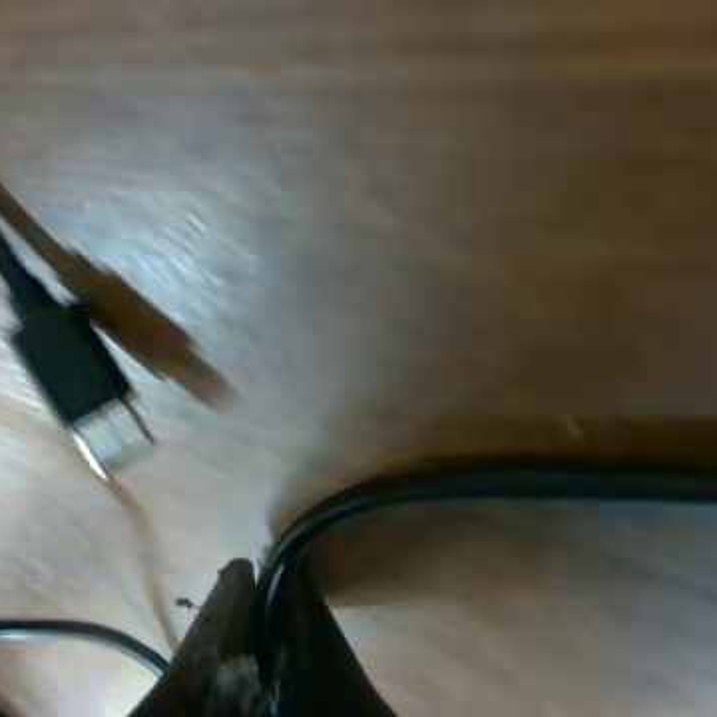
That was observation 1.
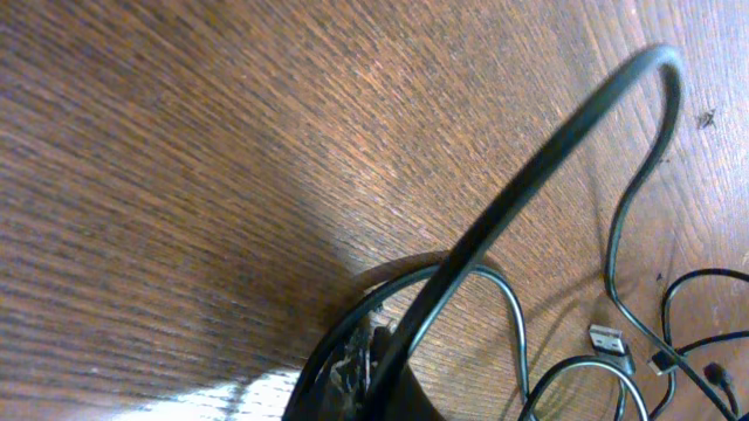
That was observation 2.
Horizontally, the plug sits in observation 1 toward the left.
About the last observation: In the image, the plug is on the right.
